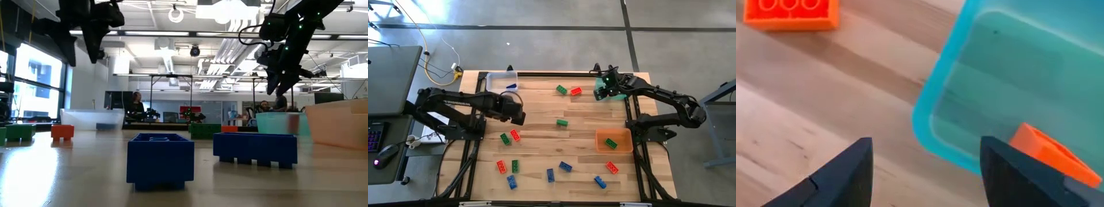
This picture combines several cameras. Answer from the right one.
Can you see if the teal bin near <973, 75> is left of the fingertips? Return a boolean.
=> False
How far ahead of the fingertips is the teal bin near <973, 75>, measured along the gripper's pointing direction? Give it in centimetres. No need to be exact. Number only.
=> 13
